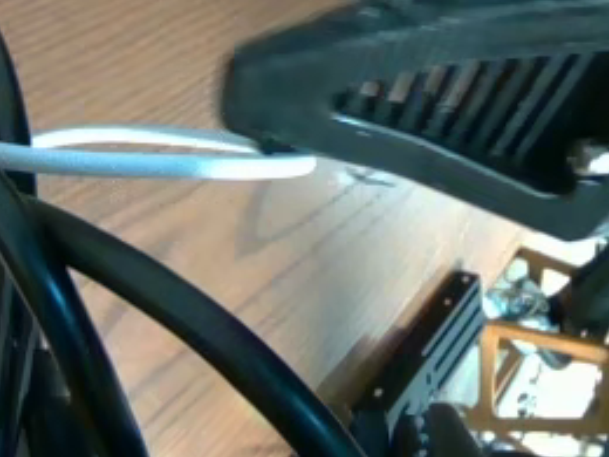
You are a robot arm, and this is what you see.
The point at 69,71 appears at a camera distance of 31 cm.
In this image, the depth of the point at 240,284 is roughly 42 cm.
The camera sees the point at 455,371 at a depth of 63 cm.
